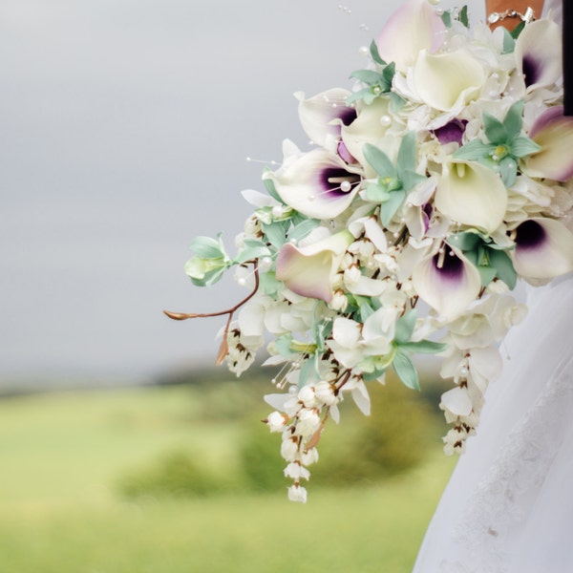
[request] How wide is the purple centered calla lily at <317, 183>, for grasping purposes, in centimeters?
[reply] 7.0
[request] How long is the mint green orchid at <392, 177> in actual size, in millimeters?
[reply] 90
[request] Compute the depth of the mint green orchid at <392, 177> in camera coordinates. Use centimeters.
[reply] 141.5
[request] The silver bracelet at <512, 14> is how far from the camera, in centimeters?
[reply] 158.9
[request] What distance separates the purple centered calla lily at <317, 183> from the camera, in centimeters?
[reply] 146.8
